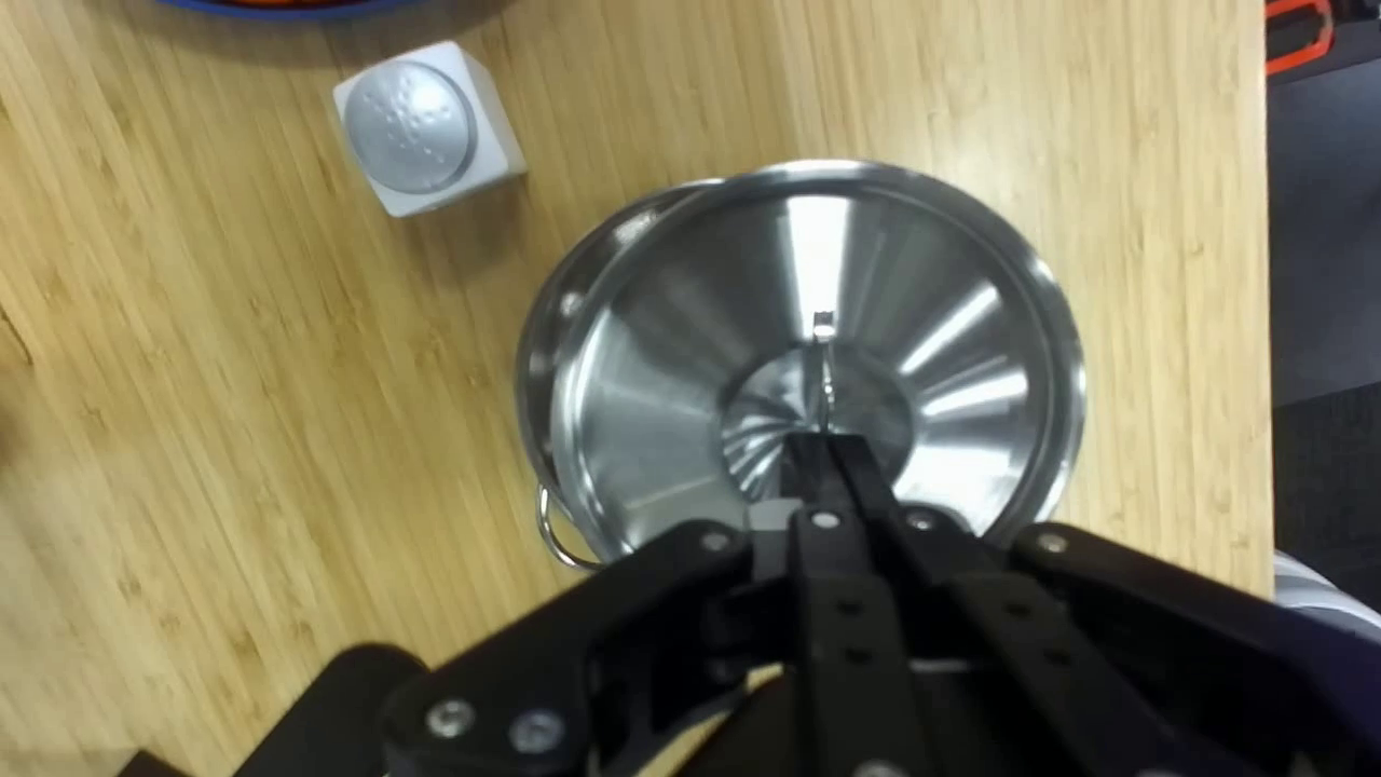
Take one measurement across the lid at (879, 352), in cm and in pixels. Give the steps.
Physical size ≈ 14.4 cm
Opposite edges: (518, 372), (1079, 341)
Size in pixels = √((1079 − 518)² + (372 − 341)²) = 562 px
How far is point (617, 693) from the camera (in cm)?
9.9
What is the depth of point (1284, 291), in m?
0.375
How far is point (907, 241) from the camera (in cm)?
16.7
